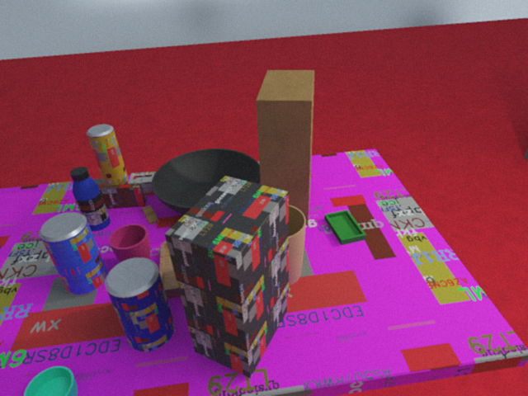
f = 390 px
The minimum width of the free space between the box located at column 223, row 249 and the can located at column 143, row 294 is 41 millimeters.
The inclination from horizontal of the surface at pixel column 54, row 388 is 0°.
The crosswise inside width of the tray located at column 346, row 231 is 39 millimeters.
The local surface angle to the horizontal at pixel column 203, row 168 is 50°.
